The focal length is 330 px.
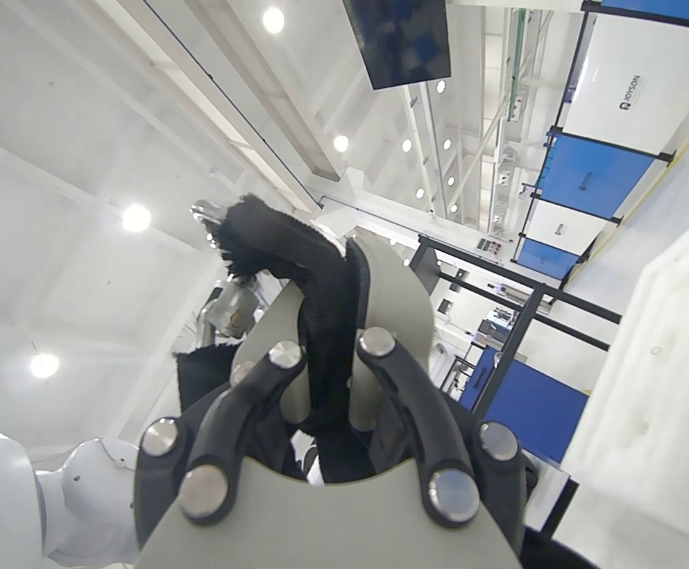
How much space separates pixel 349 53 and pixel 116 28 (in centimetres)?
273.7

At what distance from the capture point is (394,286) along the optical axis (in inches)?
4.03

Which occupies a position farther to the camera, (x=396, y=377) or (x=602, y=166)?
(x=602, y=166)

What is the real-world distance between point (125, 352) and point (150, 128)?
264.5 cm

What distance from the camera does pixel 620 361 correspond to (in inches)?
15.20

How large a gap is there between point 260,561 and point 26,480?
41.7 centimetres

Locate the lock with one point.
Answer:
(233, 311)

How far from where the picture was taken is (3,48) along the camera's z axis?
2.067m

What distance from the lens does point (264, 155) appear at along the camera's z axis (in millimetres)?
3649

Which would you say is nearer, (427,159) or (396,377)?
(396,377)

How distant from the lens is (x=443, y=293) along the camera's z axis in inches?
240.92

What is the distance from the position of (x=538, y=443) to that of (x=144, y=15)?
379.2 centimetres

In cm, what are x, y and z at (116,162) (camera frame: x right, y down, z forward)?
(-223.3, -117.7, 303.3)

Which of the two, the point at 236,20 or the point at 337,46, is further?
the point at 337,46

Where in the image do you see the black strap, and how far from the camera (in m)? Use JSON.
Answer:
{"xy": [319, 300], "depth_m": 0.106}

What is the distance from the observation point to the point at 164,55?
2.454 m

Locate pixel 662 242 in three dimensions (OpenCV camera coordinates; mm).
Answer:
(2335, -300, 2341)

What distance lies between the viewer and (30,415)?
3.387 metres

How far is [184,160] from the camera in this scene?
354.7cm
